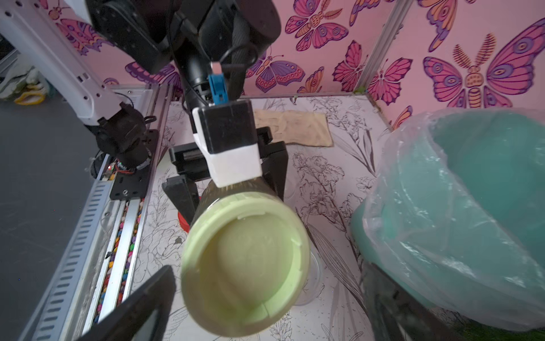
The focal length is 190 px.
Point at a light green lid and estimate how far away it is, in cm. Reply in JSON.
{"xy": [247, 252], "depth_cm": 11.2}
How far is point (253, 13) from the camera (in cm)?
14.9
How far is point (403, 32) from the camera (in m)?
0.59
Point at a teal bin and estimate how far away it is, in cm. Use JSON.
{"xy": [449, 219], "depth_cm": 19.6}
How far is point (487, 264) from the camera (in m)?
0.18
